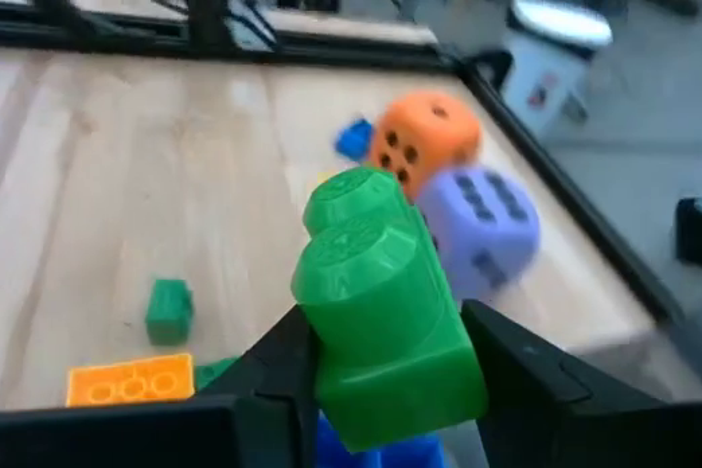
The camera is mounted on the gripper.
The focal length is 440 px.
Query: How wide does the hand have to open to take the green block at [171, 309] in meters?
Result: In reality, the green block at [171, 309] is 0.028 m wide.
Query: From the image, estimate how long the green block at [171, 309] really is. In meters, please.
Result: The estimate for the length of the green block at [171, 309] is 0.041 m.
